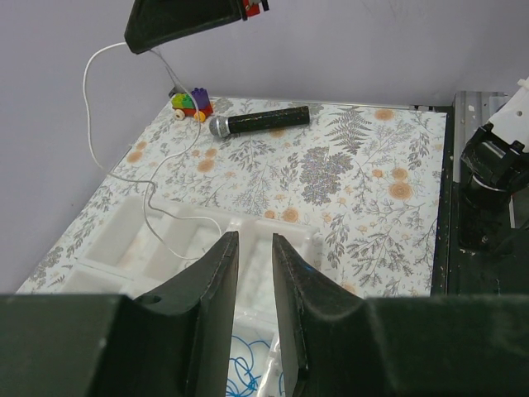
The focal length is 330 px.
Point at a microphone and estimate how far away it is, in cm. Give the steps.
Location: (294, 116)
Edges: (210, 128), (309, 116)
Size in pixels = √((309 − 210)² + (128 − 116)²) = 100 px
Physical size ≈ 22.7 cm
Depth = focal length × physical size / size in pixels = 330 × 22.7 / 100 = 74.9 cm
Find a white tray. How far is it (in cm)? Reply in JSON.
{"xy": [124, 260], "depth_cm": 60.6}
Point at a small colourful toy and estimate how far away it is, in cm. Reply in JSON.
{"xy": [183, 102], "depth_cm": 82.4}
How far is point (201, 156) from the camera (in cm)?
74.7
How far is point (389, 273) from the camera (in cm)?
49.6
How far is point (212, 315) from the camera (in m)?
0.061
